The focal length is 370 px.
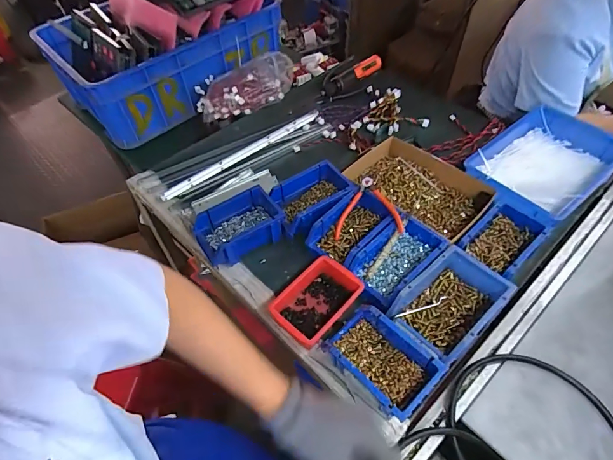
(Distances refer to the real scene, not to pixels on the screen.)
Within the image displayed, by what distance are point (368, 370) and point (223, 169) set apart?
1.796 ft

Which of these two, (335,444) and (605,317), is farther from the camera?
(605,317)

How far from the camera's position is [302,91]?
1053mm

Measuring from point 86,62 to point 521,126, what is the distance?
111.8 cm

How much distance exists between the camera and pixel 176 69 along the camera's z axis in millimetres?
988

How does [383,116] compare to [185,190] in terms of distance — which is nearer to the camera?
[185,190]

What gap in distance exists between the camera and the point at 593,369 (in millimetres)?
599

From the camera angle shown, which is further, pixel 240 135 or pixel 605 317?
pixel 240 135

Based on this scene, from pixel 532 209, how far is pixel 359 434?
557 millimetres

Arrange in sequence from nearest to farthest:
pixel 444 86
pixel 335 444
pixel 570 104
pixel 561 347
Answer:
pixel 335 444 → pixel 561 347 → pixel 570 104 → pixel 444 86

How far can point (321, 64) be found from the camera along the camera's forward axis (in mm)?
1178

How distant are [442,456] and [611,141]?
0.756 metres

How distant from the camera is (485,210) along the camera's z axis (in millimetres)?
691

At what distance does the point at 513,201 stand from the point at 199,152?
688mm

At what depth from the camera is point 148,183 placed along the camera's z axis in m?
0.856

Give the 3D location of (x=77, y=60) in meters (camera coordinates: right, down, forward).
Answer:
(-0.643, -0.470, 1.064)

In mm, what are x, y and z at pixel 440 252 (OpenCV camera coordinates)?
(229, 41, 635)

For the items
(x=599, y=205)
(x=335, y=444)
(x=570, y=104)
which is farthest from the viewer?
(x=570, y=104)

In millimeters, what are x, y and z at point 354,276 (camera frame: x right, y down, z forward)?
(82, 82, 633)

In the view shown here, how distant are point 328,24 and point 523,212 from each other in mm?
1798

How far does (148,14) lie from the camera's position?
0.990 m

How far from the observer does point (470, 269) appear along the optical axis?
24.71 inches

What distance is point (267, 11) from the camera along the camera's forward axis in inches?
42.51
